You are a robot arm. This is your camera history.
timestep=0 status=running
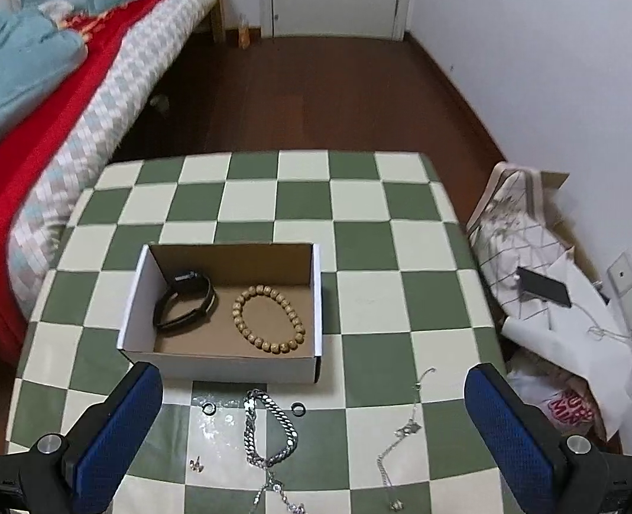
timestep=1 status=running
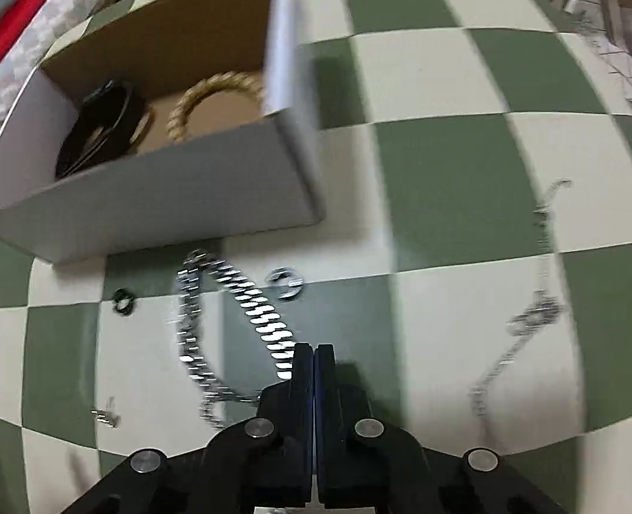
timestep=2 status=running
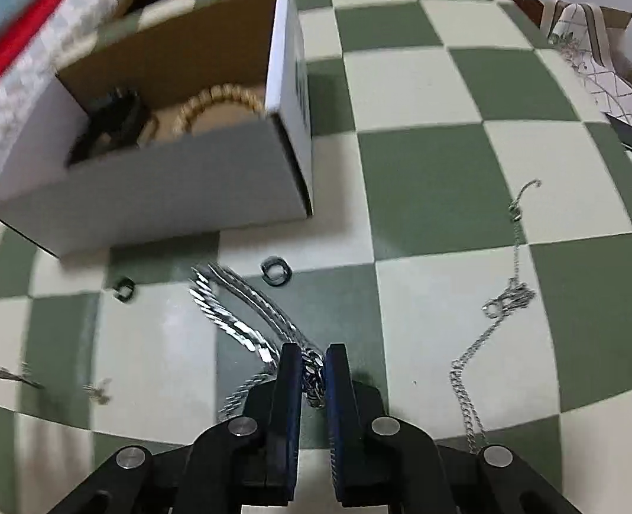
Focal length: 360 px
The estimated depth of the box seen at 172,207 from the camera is 16.3cm.
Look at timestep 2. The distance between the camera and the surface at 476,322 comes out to 14.6cm.
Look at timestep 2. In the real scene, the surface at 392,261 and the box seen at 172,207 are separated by 10.6cm, point to point.
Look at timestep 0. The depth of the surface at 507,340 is 84.0cm.
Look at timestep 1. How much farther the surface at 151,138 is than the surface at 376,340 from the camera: 6.4cm.
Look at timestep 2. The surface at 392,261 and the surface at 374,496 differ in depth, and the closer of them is the surface at 374,496.
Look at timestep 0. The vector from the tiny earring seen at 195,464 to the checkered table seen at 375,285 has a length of 27.4cm.
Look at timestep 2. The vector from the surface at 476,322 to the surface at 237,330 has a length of 10.7cm.
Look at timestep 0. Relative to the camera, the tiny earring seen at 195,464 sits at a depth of 28.8cm.
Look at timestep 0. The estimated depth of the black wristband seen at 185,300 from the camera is 39.5cm.
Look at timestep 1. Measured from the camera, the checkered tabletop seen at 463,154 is 16.2cm away.
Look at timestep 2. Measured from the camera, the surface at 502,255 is 15.5cm away.
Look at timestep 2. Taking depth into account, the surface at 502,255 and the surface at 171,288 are 16.5cm apart.
